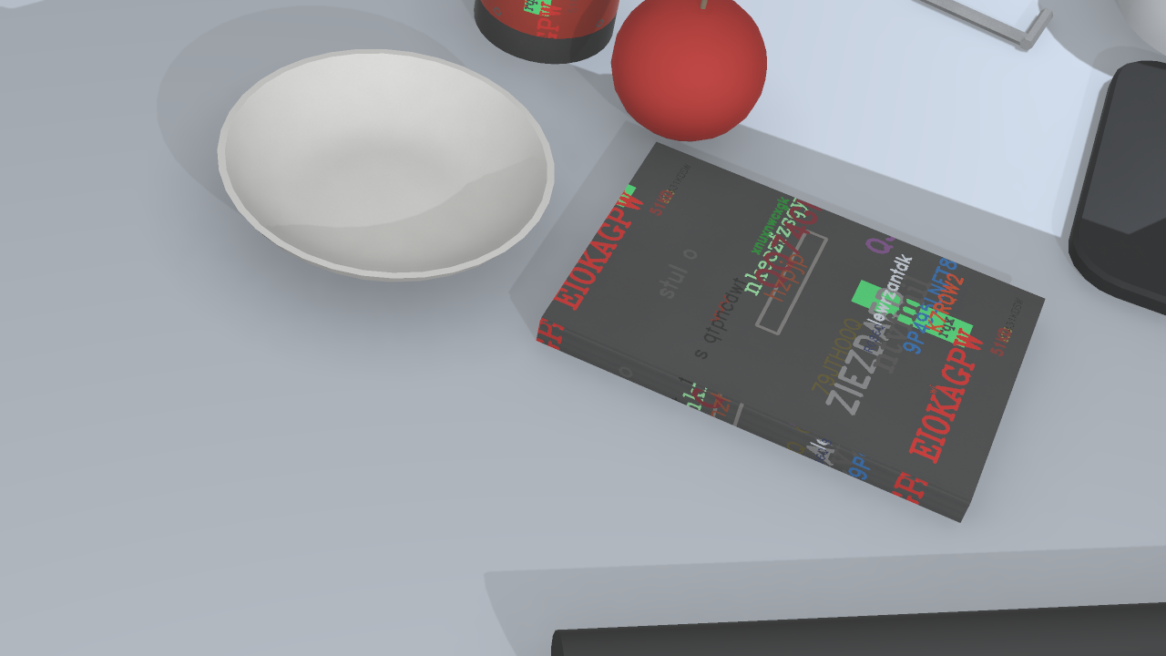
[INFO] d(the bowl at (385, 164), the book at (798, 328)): 7.4 inches
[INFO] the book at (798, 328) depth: 28.5 inches
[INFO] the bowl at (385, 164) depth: 30.1 inches
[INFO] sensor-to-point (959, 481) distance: 26.8 inches
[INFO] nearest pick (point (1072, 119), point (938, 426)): Point (938, 426)
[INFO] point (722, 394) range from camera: 27.3 inches
